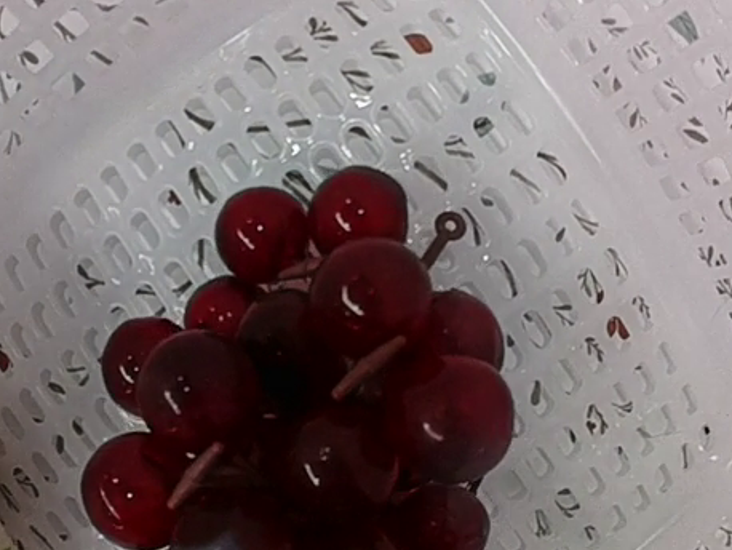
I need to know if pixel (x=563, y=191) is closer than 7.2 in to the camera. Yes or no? yes
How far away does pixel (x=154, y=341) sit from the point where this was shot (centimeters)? Roughly 10.3 cm from the viewpoint.
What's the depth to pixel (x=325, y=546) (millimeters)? I'd estimate 77 mm.
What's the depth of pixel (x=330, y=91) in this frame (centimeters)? About 13.4 cm.
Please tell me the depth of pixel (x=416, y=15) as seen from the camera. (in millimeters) Approximately 135 mm.
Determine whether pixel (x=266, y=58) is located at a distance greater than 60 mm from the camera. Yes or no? yes
